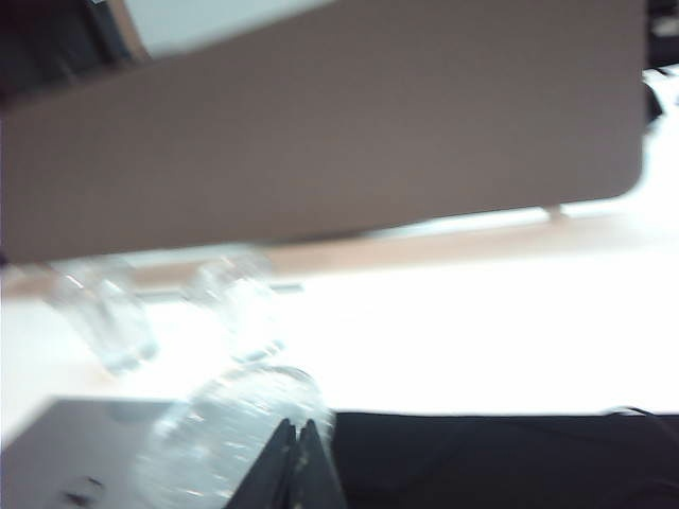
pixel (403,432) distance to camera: 0.396 m
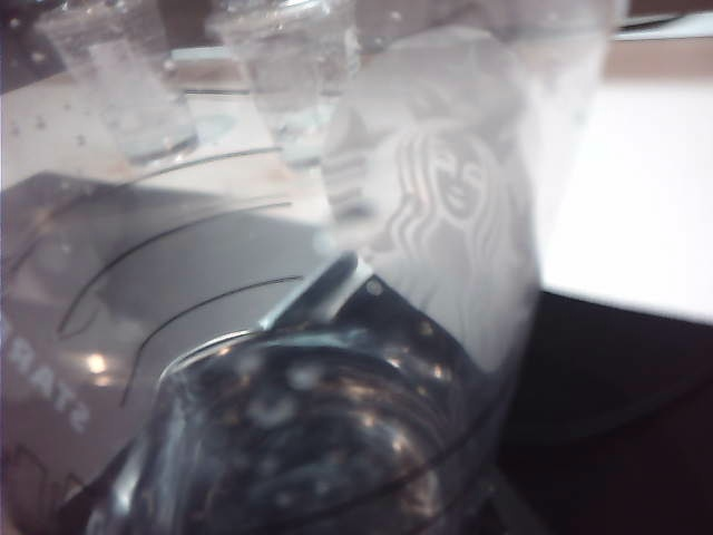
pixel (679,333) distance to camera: 0.174 m
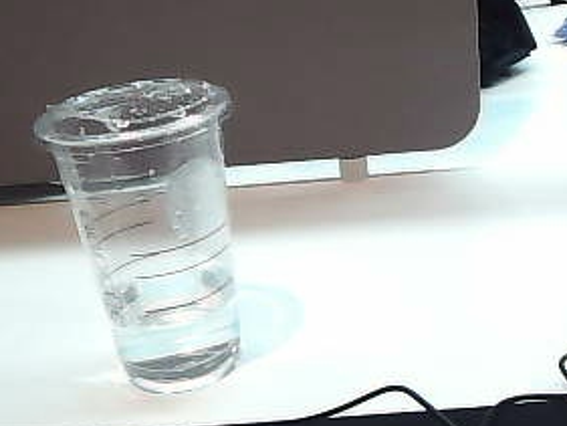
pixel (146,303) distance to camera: 0.460 m
